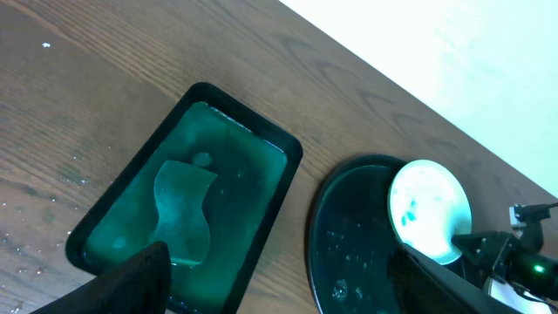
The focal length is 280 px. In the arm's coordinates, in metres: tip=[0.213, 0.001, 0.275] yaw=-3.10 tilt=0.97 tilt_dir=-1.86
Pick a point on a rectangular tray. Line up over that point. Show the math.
Rectangular tray: at (204, 92)
Going straight down, the gripper lands at: (175, 279)
Offset right in the image ≈ -0.001 m
Offset up in the image ≈ 0.252 m
Image right, in the arm's axes = (cos(yaw), sin(yaw)) = (cos(-3.10), sin(-3.10)) = (-0.999, -0.042)
Image up, in the arm's axes = (-sin(yaw), cos(yaw)) = (0.042, -0.999)
Move = offset right × image right + offset up × image up = -0.001 × (-0.999, -0.042) + 0.252 × (0.042, -0.999) = (0.012, -0.252) m
Goal = tip + move = (0.213, 0.001) + (0.012, -0.252) = (0.225, -0.251) m
Length of the move = √(0.012² + (-0.252)²) = 0.252 m
Already lined up (within 0.02 m)? 0.252 ≥ 0.02, so no
